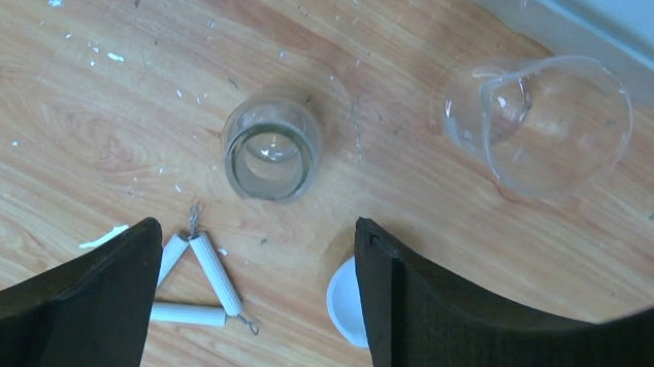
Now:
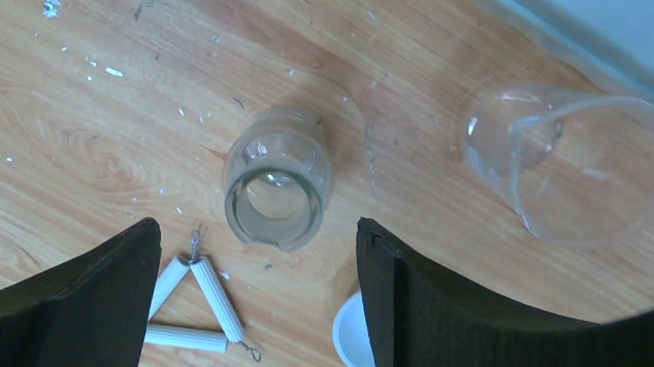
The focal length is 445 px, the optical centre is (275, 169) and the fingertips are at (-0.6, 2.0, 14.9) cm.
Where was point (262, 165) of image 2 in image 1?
[260, 124]
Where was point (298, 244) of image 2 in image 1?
[292, 199]
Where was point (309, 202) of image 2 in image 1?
[302, 161]
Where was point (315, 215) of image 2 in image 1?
[307, 172]
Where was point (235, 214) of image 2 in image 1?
[234, 171]
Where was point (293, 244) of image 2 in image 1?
[287, 199]
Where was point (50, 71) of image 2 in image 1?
[54, 57]
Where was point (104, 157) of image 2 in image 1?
[106, 138]
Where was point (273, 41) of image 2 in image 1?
[265, 25]
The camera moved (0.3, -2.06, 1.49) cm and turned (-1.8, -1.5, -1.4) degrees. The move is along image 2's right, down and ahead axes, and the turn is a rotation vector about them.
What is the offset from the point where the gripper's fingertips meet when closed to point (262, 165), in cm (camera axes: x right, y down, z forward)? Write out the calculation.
Same point in image 1: (260, 124)
Lens distortion: small
With the camera's turn undone = (260, 124) rotated by (1.8, 1.5, 1.4) degrees = (273, 110)
Shift in y = 110 - 165 = -55 px
Pixels from centre = 110 - 169 = -59 px
Depth = (focal length * move down - pixels from centre * move ahead) / shift = (445 * (-2.06) - (-59) * 1.49) / (-55) = (-916.7 - (-87.91)) / (-55) = -828.79 / (-55) = 15.1 cm
Right of the camera = (x - centre x) * depth / focal length = (262 - 275) * 15.1 / 445 = -0.4 cm
Down from the camera = (y - centre y) * depth / focal length = (165 - 169) * 15.1 / 445 = -0.1 cm
Offset = (right, down, depth) - fingertips = (-0.4, -0.1, 15.1) - (-0.6, 2.0, 14.9) = (0.2, -2.1, 0.2) cm
Would closing now pinch that exact spot? no
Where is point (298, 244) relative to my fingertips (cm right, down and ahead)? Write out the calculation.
Same point in image 1: (292, 199)
Lens distortion: small
With the camera's turn undone = (292, 199) rotated by (1.8, 1.5, 1.4) degrees = (303, 186)
Shift in y = 186 - 244 = -58 px
Pixels from centre = 186 - 169 = 17 px
Depth = (focal length * move down - pixels from centre * move ahead) / shift = (445 * (-2.06) - 17 * 1.49) / (-58) = (-916.7 - 25.33) / (-58) = -942.03 / (-58) = 16.2 cm
Right of the camera = (x - centre x) * depth / focal length = (298 - 275) * 16.2 / 445 = 0.8 cm
Down from the camera = (y - centre y) * depth / focal length = (244 - 169) * 16.2 / 445 = 2.7 cm
Offset = (right, down, depth) - fingertips = (0.8, 2.7, 16.2) - (-0.6, 2.0, 14.9) = (1.4, 0.7, 1.3) cm
Would closing now pinch that exact spot? maybe
